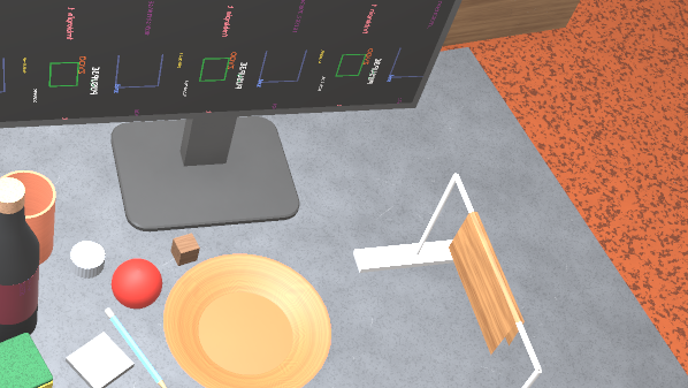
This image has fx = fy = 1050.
The camera sees the tile at 99,362 at a depth of 1138 millimeters.
Along the camera's viewing axis, the monitor at 216,36 is 1150 millimeters out.
The z-distance from the camera to the pencil at 136,349 is 1159 millimeters.
The distance between the lens and the cap at 86,259 is 1200 millimeters.
